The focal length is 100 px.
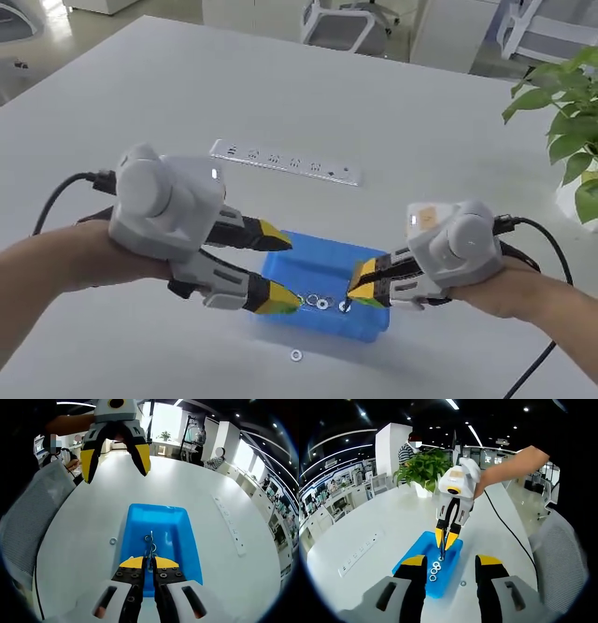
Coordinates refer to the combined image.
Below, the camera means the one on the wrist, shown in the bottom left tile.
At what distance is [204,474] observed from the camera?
554 mm

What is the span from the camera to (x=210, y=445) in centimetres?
275.0

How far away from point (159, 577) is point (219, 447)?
7.810 ft

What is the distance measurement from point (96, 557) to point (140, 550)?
0.306ft

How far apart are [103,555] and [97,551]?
1.7 centimetres

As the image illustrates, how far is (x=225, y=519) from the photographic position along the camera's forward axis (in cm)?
28.2

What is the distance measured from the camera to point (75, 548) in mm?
162

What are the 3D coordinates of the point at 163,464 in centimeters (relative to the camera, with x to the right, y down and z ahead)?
(7.8, -29.9, 55.3)

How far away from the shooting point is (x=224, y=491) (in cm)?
43.9

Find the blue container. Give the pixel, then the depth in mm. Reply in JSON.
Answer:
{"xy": [184, 534], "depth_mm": 189}

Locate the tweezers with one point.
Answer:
[152, 545]

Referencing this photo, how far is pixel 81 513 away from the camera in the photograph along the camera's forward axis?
230mm

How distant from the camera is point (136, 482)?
362mm

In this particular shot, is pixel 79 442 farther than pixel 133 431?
Yes

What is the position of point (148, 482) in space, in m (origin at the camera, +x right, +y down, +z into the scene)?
(-0.005, -0.117, 0.370)

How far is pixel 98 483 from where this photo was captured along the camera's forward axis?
33.8cm

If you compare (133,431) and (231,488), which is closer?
(133,431)

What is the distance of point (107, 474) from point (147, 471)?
360mm
